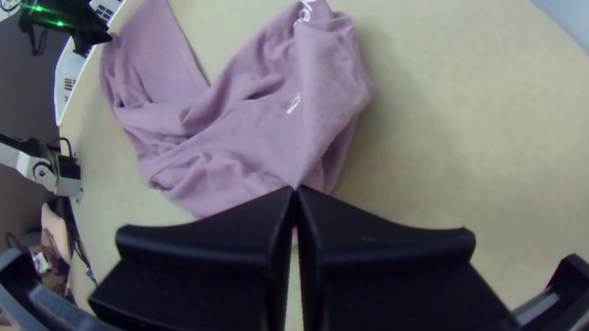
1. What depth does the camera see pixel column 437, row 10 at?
Roughly 17.7 cm.
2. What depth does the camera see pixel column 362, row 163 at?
Roughly 19.9 cm.
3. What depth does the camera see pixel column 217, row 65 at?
Roughly 26.5 cm.
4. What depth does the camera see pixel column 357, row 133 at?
Roughly 20.2 cm.
